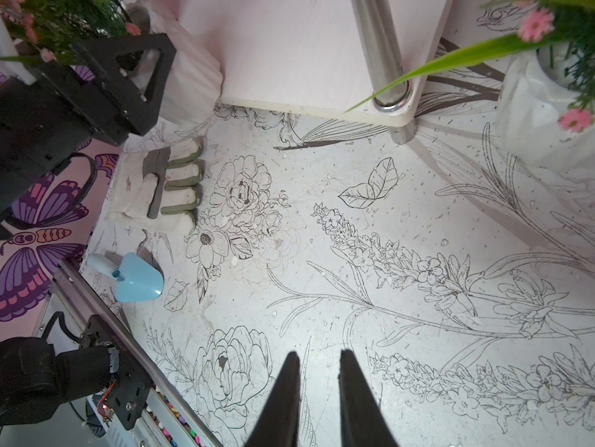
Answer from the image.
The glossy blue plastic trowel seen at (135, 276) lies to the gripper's left.
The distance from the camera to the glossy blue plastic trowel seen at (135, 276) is 16 in.
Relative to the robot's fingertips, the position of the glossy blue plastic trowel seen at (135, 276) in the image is higher.
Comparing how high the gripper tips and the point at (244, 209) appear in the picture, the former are lower.
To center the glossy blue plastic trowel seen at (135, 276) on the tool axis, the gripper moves 11 in to the left and 6 in down.
